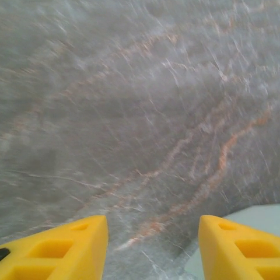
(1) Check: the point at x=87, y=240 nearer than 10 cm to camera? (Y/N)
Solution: Y.
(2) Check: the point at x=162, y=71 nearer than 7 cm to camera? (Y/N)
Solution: N.
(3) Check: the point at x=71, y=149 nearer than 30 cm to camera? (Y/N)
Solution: Y.
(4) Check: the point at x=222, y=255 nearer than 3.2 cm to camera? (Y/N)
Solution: N.
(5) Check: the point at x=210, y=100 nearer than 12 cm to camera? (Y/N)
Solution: N.
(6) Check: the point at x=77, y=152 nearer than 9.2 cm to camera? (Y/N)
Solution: N.
